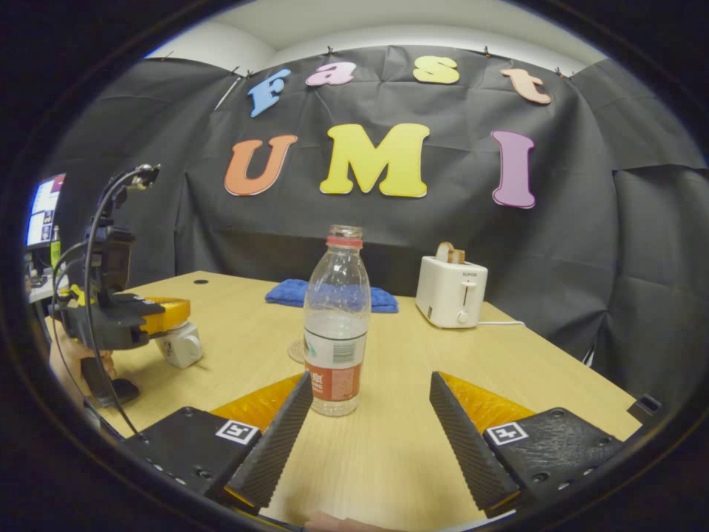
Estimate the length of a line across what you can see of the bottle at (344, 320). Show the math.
Actual size ≈ 5.6 cm
Opposite edges: (304, 320), (368, 320)
Size in pixels = 368 - 304 = 64 px
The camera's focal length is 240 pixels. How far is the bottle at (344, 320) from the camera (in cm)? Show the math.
Depth = focal length × actual size / size in pixels = 240 × 5.6 / 64 = 21.0 cm
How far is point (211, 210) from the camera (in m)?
0.791
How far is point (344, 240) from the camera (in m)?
0.198
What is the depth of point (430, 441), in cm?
18.0
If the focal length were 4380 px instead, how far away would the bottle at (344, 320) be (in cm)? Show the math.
Depth = focal length × actual size / size in pixels = 4380 × 5.6 / 64 = 383.2 cm
